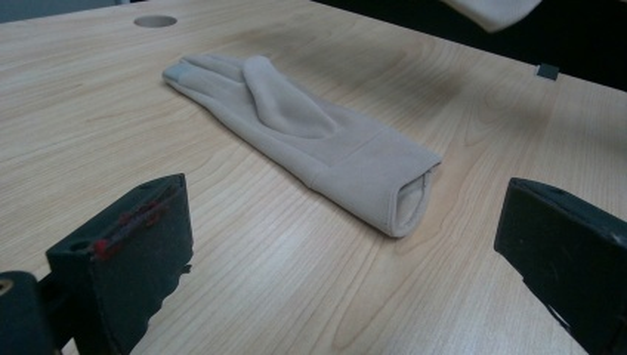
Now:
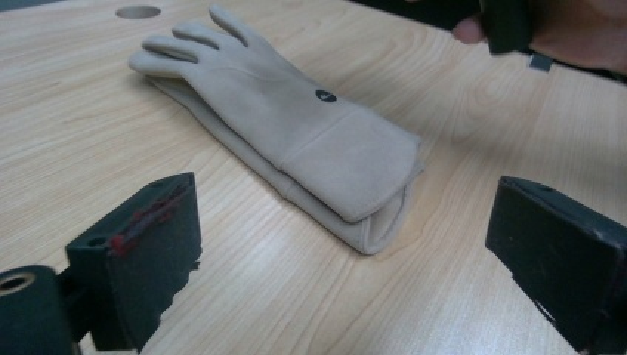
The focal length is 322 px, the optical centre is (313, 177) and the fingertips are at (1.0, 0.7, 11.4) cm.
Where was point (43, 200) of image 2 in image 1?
[69, 192]
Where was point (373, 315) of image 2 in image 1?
[397, 306]
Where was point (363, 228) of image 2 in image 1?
[389, 211]
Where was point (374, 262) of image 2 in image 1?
[395, 255]
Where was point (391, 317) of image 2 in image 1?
[414, 308]
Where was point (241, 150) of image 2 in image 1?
[265, 146]
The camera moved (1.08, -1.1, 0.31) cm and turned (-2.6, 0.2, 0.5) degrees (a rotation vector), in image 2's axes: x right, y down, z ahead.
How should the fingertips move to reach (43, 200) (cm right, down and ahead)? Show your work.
In image 1: (69, 192)
Lens distortion: small
With the camera's turn undone = (69, 192) rotated by (2.6, -0.2, -0.5) degrees = (68, 180)
Parallax in x = 68 - 43 = 25 px
Pixels from centre = 68 - 313 = -245 px
Depth = (focal length × move right - pixels from centre × move ahead) / parallax = (322 × 1.08 - (-245) × 0.31) / 25 = (347.76 - (-75.95)) / 25 = 423.71 / 25 = 16.9 cm
Right of the camera = (x - centre x) × depth / focal length = (43 - 313) × 16.9 / 322 = -14.2 cm
Down from the camera = (y - centre y) × depth / focal length = (200 - 177) × 16.9 / 322 = 1.2 cm
From the fingertips = (right, down, depth) - fingertips = (-14.2, 1.2, 16.9) - (1.0, 0.7, 11.4) = (-15.2, 0.5, 5.5) cm
Is that point where the fingertips would close? no
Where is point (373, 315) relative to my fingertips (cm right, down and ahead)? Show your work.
In image 1: (397, 306)
Lens distortion: small
With the camera's turn undone = (397, 306) rotated by (2.6, -0.2, -0.5) degrees = (395, 289)
Parallax in y = 289 - 315 = -26 px
Pixels from centre = 289 - 177 = 112 px
Depth = (focal length × move down - pixels from centre × move ahead) / parallax = (322 × (-1.1) - 112 × 0.31) / (-26) = (-354.2 - 34.72) / (-26) = -388.92 / (-26) = 15.0 cm
Right of the camera = (x - centre x) × depth / focal length = (373 - 313) × 15.0 / 322 = 2.8 cm
Down from the camera = (y - centre y) × depth / focal length = (315 - 177) × 15.0 / 322 = 6.4 cm
From the fingertips = (right, down, depth) - fingertips = (2.8, 6.4, 15.0) - (1.0, 0.7, 11.4) = (1.8, 5.7, 3.6) cm
Is that point where the fingertips would close? no
